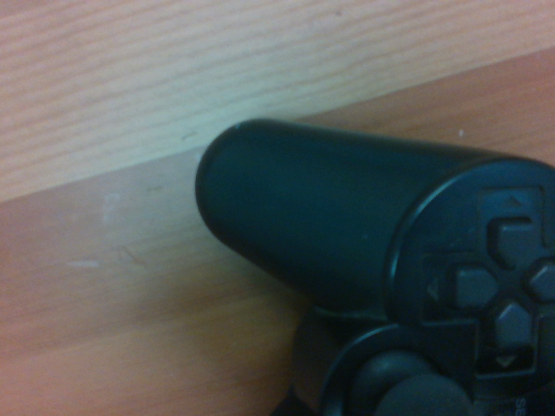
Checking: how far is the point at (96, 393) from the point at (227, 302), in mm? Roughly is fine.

44

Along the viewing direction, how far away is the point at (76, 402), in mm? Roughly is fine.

146

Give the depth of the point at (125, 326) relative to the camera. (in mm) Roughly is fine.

143

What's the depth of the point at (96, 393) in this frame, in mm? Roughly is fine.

145

